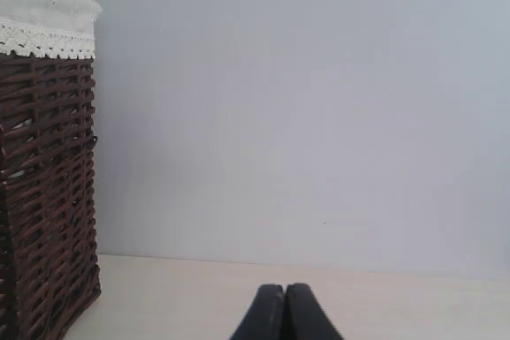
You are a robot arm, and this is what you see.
How far forward, along the gripper's axis, is the basket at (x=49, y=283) from the tips of the jaws? Give it in m. Return JSON. Answer: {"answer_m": 0.278}
Left or right: which way must the jaws travel to line up with the basket? Return JSON. Answer: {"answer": "left"}
